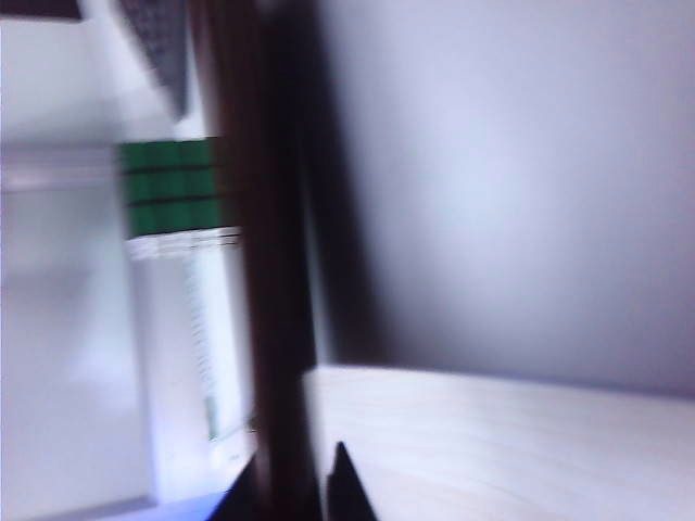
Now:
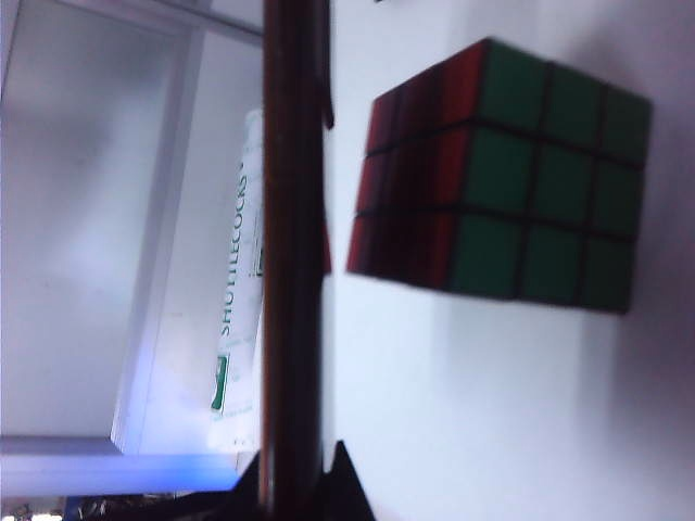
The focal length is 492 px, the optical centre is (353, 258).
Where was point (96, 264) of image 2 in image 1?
[102, 365]
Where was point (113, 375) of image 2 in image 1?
[137, 446]
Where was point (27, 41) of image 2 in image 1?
[12, 223]
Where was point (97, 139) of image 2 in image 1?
[79, 274]
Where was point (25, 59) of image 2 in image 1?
[14, 235]
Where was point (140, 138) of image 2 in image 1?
[111, 263]
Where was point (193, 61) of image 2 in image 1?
hidden
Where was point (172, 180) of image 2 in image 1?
[142, 285]
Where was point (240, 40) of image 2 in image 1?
hidden
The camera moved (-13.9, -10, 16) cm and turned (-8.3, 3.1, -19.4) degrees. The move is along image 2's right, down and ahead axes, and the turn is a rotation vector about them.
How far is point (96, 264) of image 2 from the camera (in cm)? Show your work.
In image 1: (102, 365)
Lens distortion: small
Without the rotation = (102, 365) rotated by (8.3, -3.1, 19.4) degrees = (60, 200)
Disparity in y = 200 − 264 = -64 px
Pixels from centre = 200 − 258 = -58 px
Depth = (focal length × move down − pixels from centre × move ahead) ÷ disparity = (492 × (-10) − (-58) × 16) ÷ (-64) = (-4920 − (-928)) ÷ (-64) = -3992 ÷ (-64) = 62.4 cm
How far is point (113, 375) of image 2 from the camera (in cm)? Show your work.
In image 1: (137, 446)
Lens distortion: small
Without the rotation = (137, 446) rotated by (8.3, -3.1, 19.4) degrees = (74, 289)
Disparity in y = 289 − 375 = -86 px
Pixels from centre = 289 − 258 = 31 px
Depth = (focal length × move down − pixels from centre × move ahead) ÷ disparity = (492 × (-10) − 31 × 16) ÷ (-86) = (-4920 − 496) ÷ (-86) = -5416 ÷ (-86) = 63.0 cm
